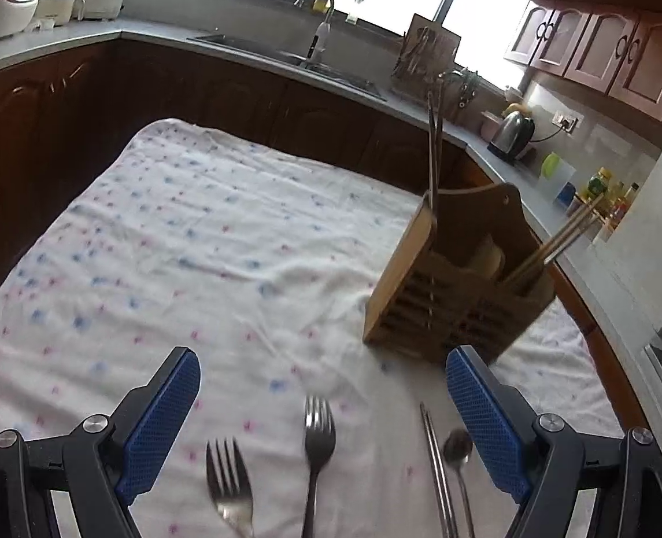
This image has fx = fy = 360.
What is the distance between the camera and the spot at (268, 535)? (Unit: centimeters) Roughly 17.7 centimeters from the viewpoint.
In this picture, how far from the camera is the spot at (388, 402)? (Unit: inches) It's roughly 11.7 inches from the lens.
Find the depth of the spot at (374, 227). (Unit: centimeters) 52.0 centimeters.
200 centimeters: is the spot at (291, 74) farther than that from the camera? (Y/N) N
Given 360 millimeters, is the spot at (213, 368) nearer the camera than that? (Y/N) Y
